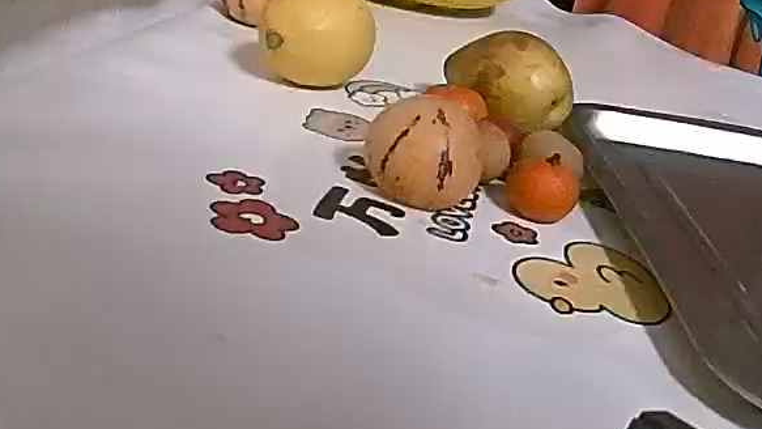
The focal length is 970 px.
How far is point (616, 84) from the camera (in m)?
0.641
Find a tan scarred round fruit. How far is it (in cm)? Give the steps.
Pixel: (422, 151)
Edge pixels: (365, 153), (481, 153)
Size in pixels = 481 − 365 = 116 px
Real size ≈ 4.4 cm
Depth = focal length × real size ÷ size in pixels = 970 × 4.4 ÷ 116 = 36.8 cm
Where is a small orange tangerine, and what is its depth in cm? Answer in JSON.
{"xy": [544, 187], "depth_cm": 37.7}
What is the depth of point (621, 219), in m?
0.370
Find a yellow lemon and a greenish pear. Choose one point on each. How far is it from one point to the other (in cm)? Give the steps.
Yellow lemon: pixel (318, 33), depth ≈ 46.2 cm
Greenish pear: pixel (511, 79), depth ≈ 45.0 cm
Difference across the image ≈ 9.4 cm
Depth difference = 46.2 − 45.0 = 1.2 cm
Total distance = √(difference across the image² + depth difference²) = √(9.4² + 1.2²) = 9.5 cm
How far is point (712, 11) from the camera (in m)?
1.032
